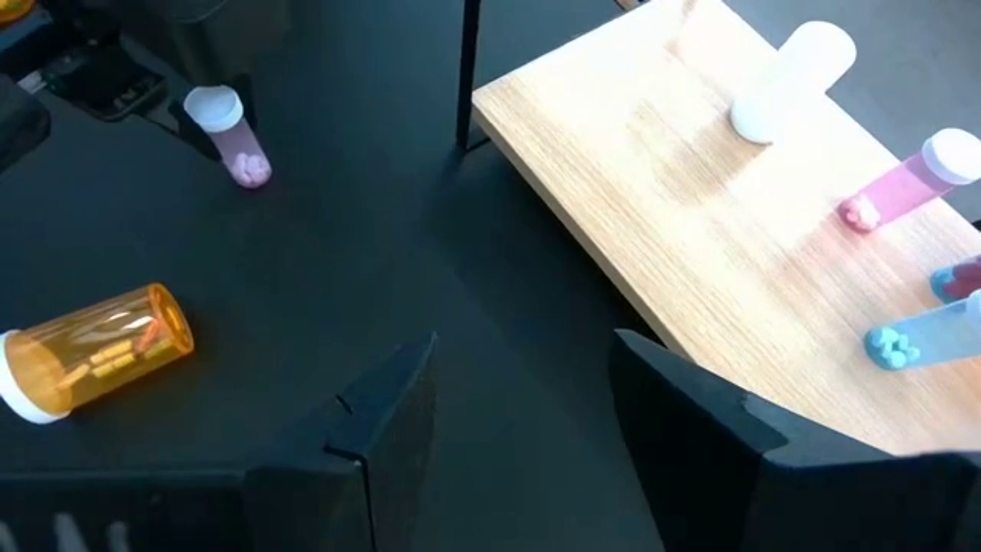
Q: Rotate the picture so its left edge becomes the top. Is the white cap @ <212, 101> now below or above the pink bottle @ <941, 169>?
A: Above
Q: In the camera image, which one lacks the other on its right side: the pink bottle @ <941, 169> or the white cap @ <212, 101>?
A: The pink bottle
